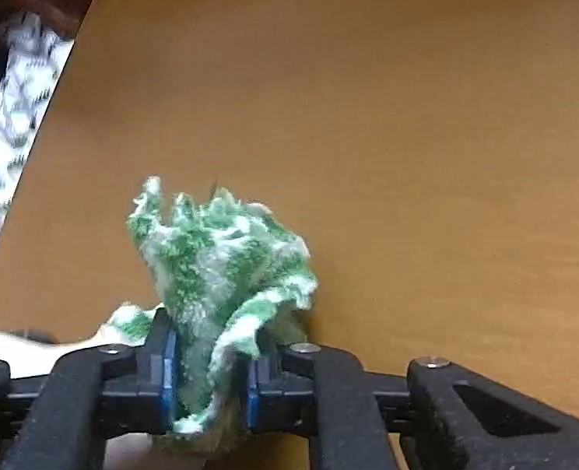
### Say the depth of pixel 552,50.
13.9 centimetres

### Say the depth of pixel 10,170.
80.0 centimetres

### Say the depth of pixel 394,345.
14.1 centimetres

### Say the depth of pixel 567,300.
11.8 centimetres

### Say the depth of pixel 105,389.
8.6 centimetres

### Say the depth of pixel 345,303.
15.5 centimetres

